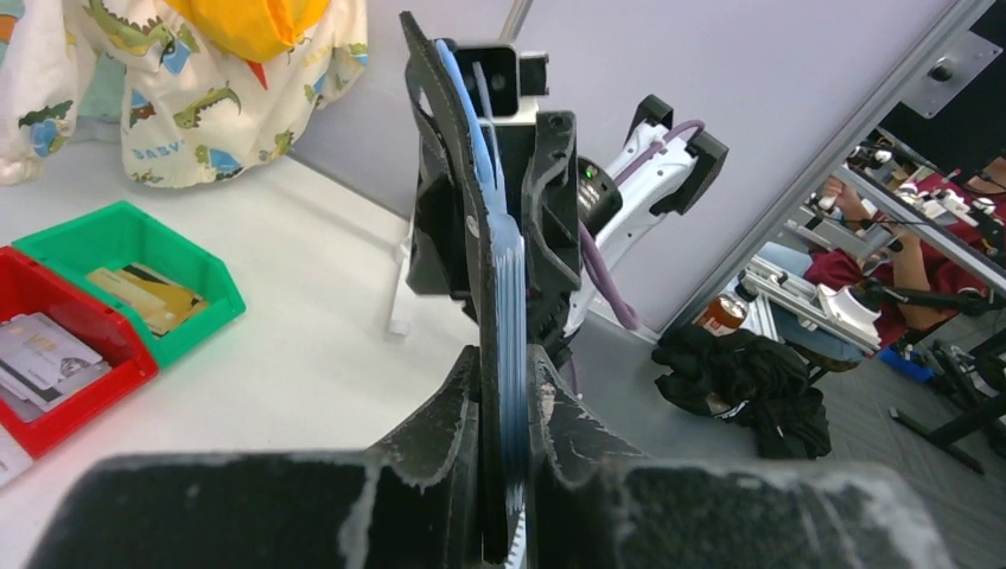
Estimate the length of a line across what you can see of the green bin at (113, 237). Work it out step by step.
True size ≈ 18.3 cm
Edge pixels: (76, 219), (213, 332)
Size in the image = √((213 - 76)² + (332 - 219)²) = 178 px
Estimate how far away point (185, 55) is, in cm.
56.6
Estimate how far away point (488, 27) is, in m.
0.779
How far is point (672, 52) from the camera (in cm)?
73.5
